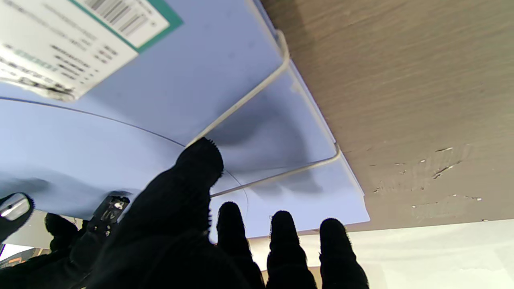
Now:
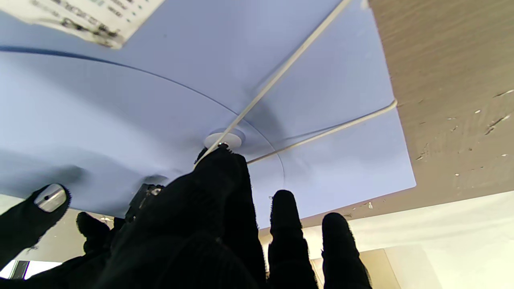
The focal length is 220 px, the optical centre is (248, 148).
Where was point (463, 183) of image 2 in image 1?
[421, 213]
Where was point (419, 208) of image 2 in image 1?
[384, 230]
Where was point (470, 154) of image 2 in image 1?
[422, 192]
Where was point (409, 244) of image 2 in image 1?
[370, 263]
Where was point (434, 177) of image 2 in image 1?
[393, 207]
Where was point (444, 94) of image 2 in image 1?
[389, 145]
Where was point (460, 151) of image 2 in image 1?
[413, 189]
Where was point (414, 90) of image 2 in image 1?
[361, 140]
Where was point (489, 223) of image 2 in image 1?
[444, 251]
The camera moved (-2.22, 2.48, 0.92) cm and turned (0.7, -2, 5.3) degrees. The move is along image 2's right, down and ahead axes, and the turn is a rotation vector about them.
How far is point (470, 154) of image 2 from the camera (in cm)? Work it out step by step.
In image 1: (422, 192)
Lens distortion: small
With the camera's turn undone = (422, 192) rotated by (-0.7, 2, -5.3) degrees = (439, 179)
Shift in x = 439 − 470 = -31 px
Pixels from centre = 439 − 248 = 191 px
Depth = (focal length × move right − pixels from centre × move ahead) / shift = (220 × (-2.22) − 191 × 0.92) / (-31) = (-488.4 − 175.72) / (-31) = -664.12 / (-31) = 21.4 cm
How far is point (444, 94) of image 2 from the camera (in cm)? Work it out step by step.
In image 1: (389, 145)
Lens distortion: small
With the camera's turn undone = (389, 145) rotated by (-0.7, 2, -5.3) degrees = (399, 134)
Shift in x = 399 − 444 = -45 px
Pixels from centre = 399 − 248 = 151 px
Depth = (focal length × move right − pixels from centre × move ahead) / shift = (220 × (-2.22) − 151 × 0.92) / (-45) = (-488.4 − 138.92) / (-45) = -627.32 / (-45) = 13.9 cm
